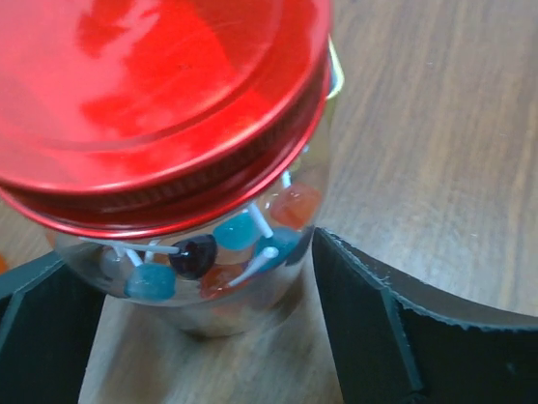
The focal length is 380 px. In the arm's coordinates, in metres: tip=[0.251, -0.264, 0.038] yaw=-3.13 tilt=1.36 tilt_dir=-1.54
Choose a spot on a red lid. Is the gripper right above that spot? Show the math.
Red lid: at (130, 85)
Spot straight below the gripper: (214, 237)
Gap right in the image ≈ 0.003 m
Gap up in the image ≈ -0.011 m (measured in the arm's xy plane; from this camera angle, the point appears above the landing spot)
Image right, in the arm's axes = (cos(yaw), sin(yaw)) = (cos(-3.13), sin(-3.13)) = (-1.000, -0.012)
Image up, in the arm's axes = (-sin(yaw), cos(yaw)) = (0.012, -1.000)
Move = gap right · image right + gap up · image up = 0.003 · (-1.000, -0.012) + (-0.011) · (0.012, -1.000) = (-0.003, 0.011) m
Goal = tip + move = (0.251, -0.264) + (-0.003, 0.011) = (0.248, -0.253) m
Length of the move = √((-0.003)² + 0.011²) = 0.011 m
Lined up (within 0.02 m)? 0.011 < 0.02, so yes
